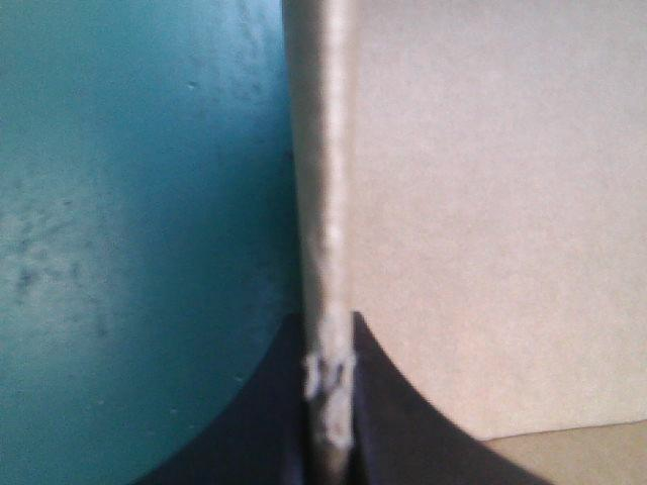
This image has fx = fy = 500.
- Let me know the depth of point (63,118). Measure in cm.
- about 18.4 centimetres
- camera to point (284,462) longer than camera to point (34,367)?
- nope
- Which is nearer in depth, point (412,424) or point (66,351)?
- point (412,424)
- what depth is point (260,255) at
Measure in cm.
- about 19.9 centimetres
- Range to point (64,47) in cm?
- about 18.0 centimetres
